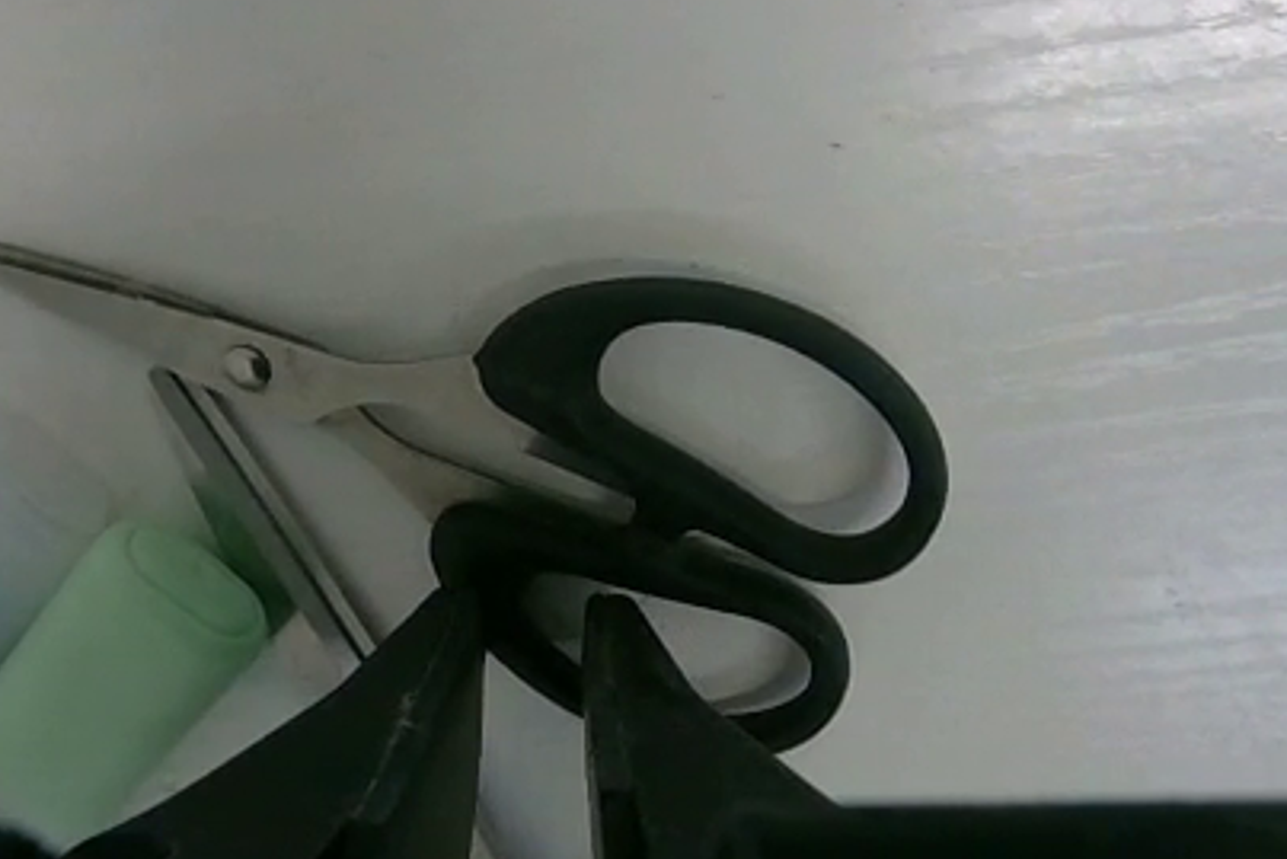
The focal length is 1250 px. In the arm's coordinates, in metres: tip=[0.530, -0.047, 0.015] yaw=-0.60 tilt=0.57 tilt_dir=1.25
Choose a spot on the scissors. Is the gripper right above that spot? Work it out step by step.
Scissors: pixel (541, 483)
Going straight down, the gripper lands at: (534, 607)
Offset right in the image: about 0.001 m
Offset up in the image: about 0.016 m
Image right, in the arm's axes = (cos(yaw), sin(yaw)) = (cos(-0.60), sin(-0.60)) = (0.825, -0.565)
Image up, in the arm's axes = (-sin(yaw), cos(yaw)) = (0.565, 0.825)
Move = offset right * image right + offset up * image up = 0.001 * (0.825, -0.565) + 0.016 * (0.565, 0.825) = (0.010, 0.013) m
New position = tip + move = (0.530, -0.047) + (0.010, 0.013) = (0.540, -0.034) m
Distance to move = sqrt(0.010^2 + 0.013^2) = 0.016 m
Lined up (within 0.02 m)? 0.016 < 0.02, so yes
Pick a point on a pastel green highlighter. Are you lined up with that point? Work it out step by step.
Pastel green highlighter: pixel (148, 627)
Going straight down, the gripper lands at: (534, 607)
Offset right in the image: about -0.043 m
Offset up in the image: about 0.001 m
Image right, in the arm's axes = (cos(yaw), sin(yaw)) = (cos(-0.60), sin(-0.60)) = (0.825, -0.565)
Image up, in the arm's axes = (-sin(yaw), cos(yaw)) = (0.565, 0.825)
Move = offset right * image right + offset up * image up = -0.043 * (0.825, -0.565) + 0.001 * (0.565, 0.825) = (-0.035, 0.025) m
New position = tip + move = (0.530, -0.047) + (-0.035, 0.025) = (0.495, -0.022) m
Distance to move = sqrt((-0.035)^2 + 0.025^2) = 0.043 m
Lined up (within 0.02 m)? 0.043 >= 0.02, so no
